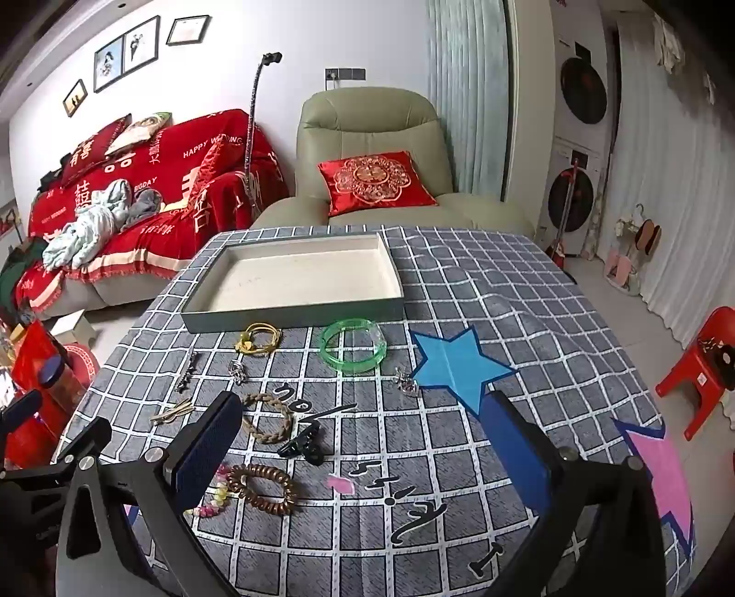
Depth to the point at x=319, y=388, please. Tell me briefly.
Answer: The depth is 273 mm.
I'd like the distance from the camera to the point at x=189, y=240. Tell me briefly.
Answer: The camera is 964 mm from the point at x=189, y=240.
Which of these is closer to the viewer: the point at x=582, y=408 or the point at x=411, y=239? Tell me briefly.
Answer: Should be the point at x=582, y=408.
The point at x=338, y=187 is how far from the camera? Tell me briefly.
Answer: Maybe 1036 mm.
